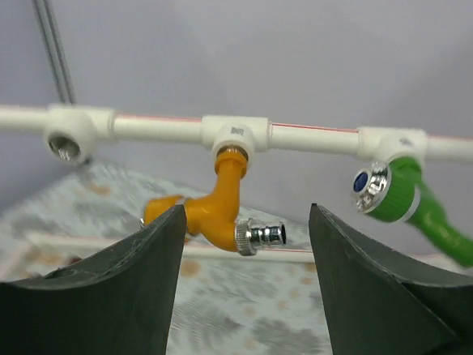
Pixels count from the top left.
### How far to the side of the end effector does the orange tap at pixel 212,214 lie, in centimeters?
Left by 2.4 centimeters.

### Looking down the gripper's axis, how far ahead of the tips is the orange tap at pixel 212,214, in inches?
1.4 inches.

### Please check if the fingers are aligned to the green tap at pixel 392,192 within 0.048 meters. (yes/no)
No.

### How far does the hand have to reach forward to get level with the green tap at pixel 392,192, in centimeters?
3.3 centimeters.

